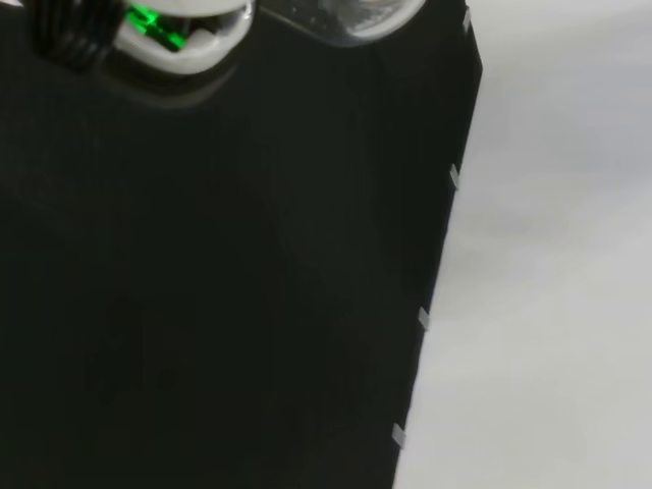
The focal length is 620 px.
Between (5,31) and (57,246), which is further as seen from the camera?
(57,246)

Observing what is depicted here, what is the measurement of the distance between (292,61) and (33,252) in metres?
0.315

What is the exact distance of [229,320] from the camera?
19.58 inches

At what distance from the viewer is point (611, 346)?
767 millimetres

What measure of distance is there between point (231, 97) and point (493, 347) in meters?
0.529

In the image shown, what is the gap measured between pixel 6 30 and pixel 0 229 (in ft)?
0.340

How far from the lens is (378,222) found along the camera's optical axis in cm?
75.2

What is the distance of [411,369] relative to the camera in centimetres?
86.1

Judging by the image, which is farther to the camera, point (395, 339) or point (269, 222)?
point (395, 339)

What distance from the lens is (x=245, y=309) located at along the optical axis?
20.27 inches

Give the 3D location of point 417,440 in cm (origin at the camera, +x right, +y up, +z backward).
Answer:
(11.7, -25.9, -82.8)

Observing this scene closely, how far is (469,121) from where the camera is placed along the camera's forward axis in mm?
1083

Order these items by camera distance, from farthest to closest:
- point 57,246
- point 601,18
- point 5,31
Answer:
point 601,18 > point 57,246 > point 5,31

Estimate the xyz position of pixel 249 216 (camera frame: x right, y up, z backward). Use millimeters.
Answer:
(-67, 24, -518)

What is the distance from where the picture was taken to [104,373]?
38.8 cm

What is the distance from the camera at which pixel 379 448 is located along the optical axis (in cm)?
76.8

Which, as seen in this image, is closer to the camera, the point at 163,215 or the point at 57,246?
the point at 57,246

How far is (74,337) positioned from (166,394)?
0.091 m

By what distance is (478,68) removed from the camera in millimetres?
1122

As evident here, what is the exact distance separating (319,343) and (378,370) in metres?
0.160

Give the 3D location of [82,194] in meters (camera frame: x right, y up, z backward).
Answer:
(-0.145, 0.030, -0.369)

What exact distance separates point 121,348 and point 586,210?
70.4 centimetres

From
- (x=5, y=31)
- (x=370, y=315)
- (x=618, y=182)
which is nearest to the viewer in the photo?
(x=5, y=31)
